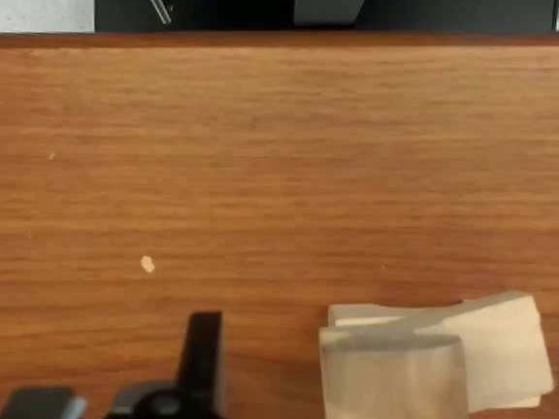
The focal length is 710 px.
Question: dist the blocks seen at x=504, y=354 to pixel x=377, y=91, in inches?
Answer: 3.9 inches.

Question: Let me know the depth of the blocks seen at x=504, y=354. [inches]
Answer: 7.9 inches.

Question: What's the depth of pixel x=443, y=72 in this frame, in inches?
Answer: 9.7 inches.

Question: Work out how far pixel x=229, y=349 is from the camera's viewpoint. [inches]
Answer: 9.9 inches.

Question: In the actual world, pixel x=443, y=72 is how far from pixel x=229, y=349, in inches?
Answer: 4.8 inches.

